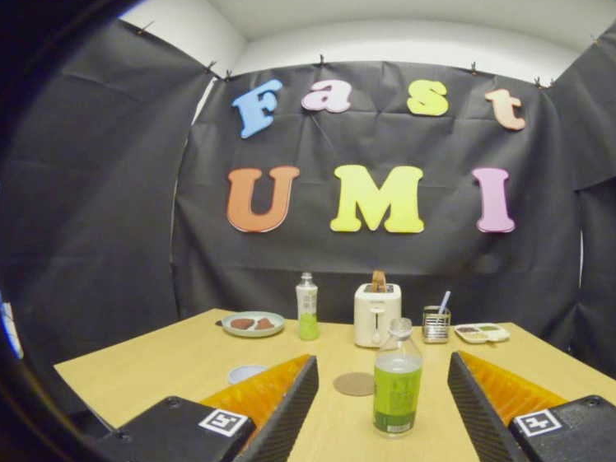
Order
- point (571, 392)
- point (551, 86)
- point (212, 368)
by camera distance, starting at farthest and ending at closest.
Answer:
point (551, 86), point (212, 368), point (571, 392)

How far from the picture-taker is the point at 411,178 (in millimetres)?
951

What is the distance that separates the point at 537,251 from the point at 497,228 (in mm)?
215

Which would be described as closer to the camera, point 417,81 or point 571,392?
point 571,392

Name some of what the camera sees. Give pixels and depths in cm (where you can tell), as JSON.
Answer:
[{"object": "plate", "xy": [253, 324], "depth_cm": 78.5}, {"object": "round brown coaster", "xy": [354, 384], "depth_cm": 42.9}, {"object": "white toaster", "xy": [377, 314], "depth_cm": 62.6}, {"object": "wooden bench", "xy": [165, 361]}, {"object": "small metal holder", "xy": [436, 324], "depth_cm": 63.4}, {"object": "shallow tray", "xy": [482, 333], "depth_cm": 59.4}]

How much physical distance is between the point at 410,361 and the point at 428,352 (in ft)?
1.317

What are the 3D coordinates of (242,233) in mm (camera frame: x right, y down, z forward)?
(-272, 7, 1070)

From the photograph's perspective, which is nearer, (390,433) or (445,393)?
(390,433)

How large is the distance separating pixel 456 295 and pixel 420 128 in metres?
0.797

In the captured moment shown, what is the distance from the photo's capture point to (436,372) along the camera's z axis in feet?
1.430

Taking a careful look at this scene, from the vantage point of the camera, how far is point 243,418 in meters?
0.070

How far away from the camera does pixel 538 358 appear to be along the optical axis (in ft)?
1.211

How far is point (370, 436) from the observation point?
25.5 centimetres

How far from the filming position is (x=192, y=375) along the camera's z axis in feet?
1.432

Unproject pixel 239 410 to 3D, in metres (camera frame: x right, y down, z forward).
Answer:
(-0.037, 0.082, 0.083)

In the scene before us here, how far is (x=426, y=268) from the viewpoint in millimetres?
867

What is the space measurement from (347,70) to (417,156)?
0.672 m

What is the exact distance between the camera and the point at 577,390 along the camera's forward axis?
0.184m
